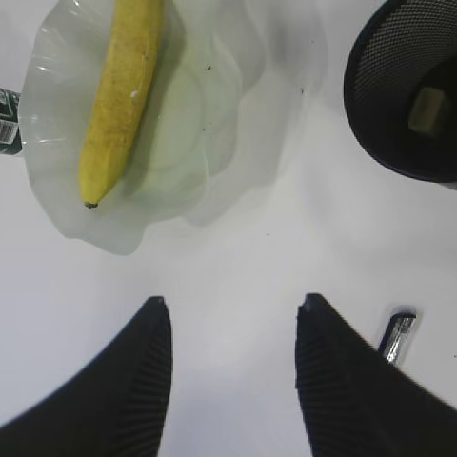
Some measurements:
- If you packed items into a bag while scanning the picture left to right, would the banana go in after the eraser?
Options: no | yes
- no
- To bring the camera into contact with one of the banana or the eraser, which needs more travel?
Options: the eraser | the banana
- the banana
- Where, left or right, would the banana be in a left-right mirrored copy of the picture?
Options: left | right
- right
- The pen holder located at (447, 95) would fall on which page of a book spread, left or right, if the image is printed mirrored?
Options: right | left
- left
